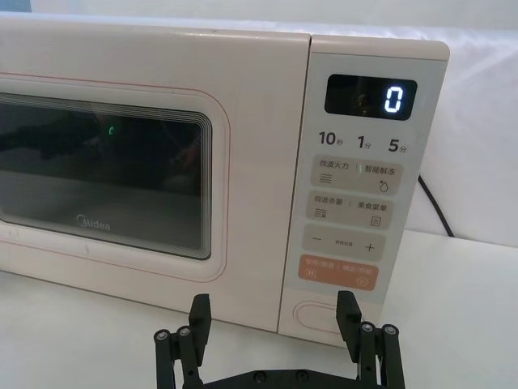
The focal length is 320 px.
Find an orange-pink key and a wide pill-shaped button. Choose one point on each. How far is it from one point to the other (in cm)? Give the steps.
Orange-pink key: pixel (339, 270), depth ≈ 24.4 cm
Wide pill-shaped button: pixel (319, 314), depth ≈ 26.3 cm
Gap across the image ≈ 4.2 cm
Depth gap = 26.3 - 24.4 = 1.9 cm
Straight-line distance = √(gap across the image² + depth gap²) = √(4.2² + 1.9²) = 4.6 cm
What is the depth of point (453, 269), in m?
0.424
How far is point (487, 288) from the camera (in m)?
0.392
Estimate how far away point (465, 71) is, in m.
0.423
